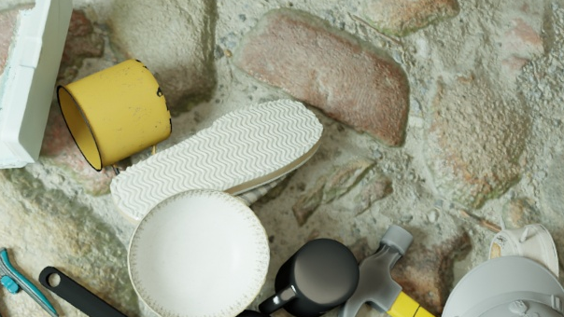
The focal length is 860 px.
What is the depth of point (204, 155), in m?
0.954
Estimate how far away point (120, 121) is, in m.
0.912
